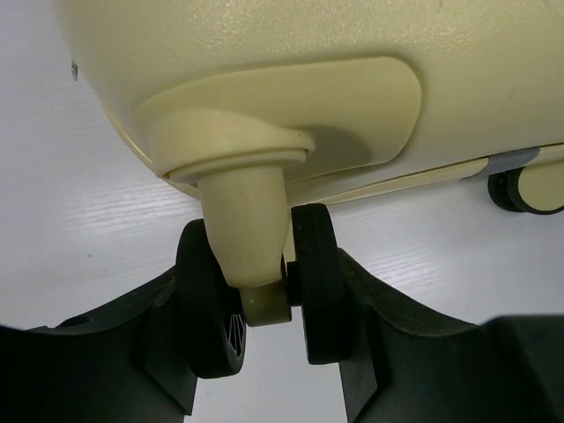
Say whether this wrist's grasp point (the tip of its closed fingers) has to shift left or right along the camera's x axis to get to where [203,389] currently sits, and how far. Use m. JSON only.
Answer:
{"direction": "left", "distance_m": 0.062}

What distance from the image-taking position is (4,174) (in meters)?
0.254

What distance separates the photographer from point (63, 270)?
262 mm

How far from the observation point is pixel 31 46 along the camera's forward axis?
258 millimetres

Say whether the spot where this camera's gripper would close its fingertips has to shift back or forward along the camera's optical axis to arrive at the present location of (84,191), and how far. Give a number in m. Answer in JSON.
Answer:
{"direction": "forward", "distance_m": 0.116}

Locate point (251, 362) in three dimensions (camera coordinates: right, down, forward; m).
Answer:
(-0.028, 0.124, 0.292)

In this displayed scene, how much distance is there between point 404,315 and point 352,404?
0.044 m

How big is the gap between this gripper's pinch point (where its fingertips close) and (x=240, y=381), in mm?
189

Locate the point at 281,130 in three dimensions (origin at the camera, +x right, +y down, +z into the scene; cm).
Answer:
(-0.1, -2.2, 8.9)

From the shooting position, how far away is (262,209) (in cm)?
9.4

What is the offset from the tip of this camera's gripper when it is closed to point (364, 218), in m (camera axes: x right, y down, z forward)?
(0.078, -0.014, 0.163)

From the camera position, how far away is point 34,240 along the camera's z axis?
0.258 m

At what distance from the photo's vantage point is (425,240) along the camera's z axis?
0.325 metres

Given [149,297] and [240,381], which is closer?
[149,297]

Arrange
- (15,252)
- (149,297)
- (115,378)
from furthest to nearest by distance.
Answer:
1. (15,252)
2. (149,297)
3. (115,378)

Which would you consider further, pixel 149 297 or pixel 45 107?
pixel 45 107

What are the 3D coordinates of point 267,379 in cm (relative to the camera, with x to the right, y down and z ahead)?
(-1.5, 14.0, 29.5)

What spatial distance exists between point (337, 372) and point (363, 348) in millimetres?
248

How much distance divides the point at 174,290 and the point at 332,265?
4.7cm

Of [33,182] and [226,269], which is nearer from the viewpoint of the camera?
[226,269]

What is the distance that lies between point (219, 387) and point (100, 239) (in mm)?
155

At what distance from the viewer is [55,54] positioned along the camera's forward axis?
10.27 inches

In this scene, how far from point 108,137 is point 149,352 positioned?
236mm

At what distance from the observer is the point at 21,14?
0.256 meters

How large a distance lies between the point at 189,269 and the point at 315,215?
45 mm

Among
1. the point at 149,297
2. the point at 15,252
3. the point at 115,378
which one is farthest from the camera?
the point at 15,252

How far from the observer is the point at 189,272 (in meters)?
0.102
